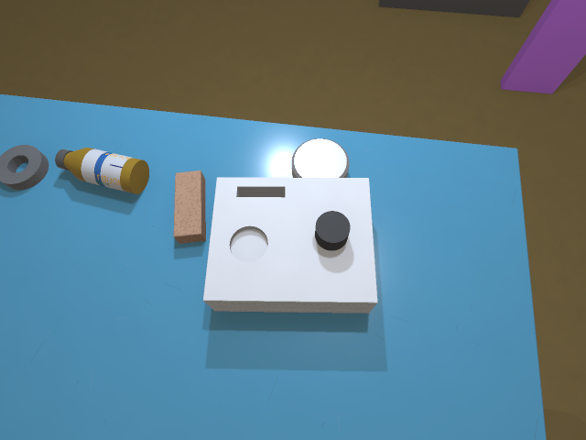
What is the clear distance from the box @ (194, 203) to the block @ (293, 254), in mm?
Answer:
Approx. 23 mm
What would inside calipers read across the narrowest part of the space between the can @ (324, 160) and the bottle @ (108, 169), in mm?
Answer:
Approx. 218 mm
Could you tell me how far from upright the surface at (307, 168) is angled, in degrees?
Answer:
Approx. 90°
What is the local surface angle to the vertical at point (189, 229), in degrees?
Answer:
Approx. 89°
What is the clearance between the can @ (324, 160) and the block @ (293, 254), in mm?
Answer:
Approx. 4 mm
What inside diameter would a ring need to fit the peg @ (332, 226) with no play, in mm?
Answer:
Approx. 41 mm
